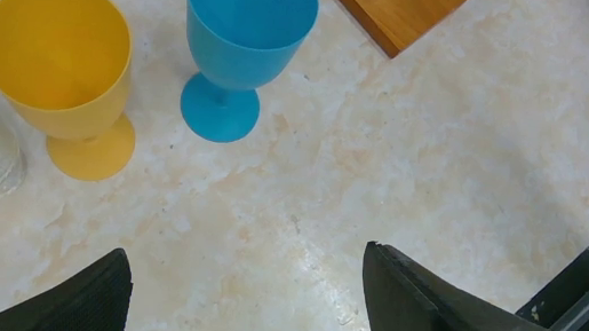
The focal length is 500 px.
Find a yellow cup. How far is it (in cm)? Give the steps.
Location: (54, 38)
Edges: (20, 114), (129, 32)
Span in the image = sqrt((129 - 20)**2 + (114 - 32)**2) = 136 px
True span ~ 8.1 cm
Depth = focal length * true span / span in the image = 500 * 8.1 / 136 = 29.8 cm
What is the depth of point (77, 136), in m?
0.324
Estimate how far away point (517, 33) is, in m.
0.554
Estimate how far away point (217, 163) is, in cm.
45.3
